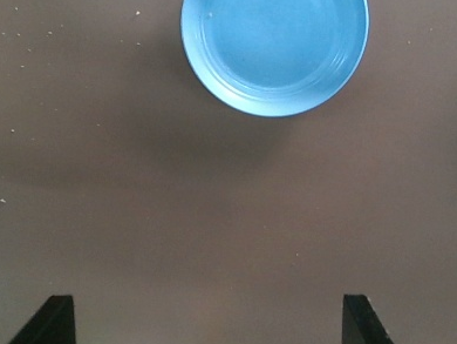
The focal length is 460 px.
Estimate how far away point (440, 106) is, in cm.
53.6
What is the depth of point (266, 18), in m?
0.497
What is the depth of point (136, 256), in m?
0.614
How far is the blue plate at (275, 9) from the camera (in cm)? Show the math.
Real size ≈ 19.7 cm
Edges: (182, 21), (368, 21)
Size in pixels = 368 - 182 = 186 px
Distance from the camera = focal length · real size / size in pixels = 460 · 19.7 / 186 = 48.7 cm
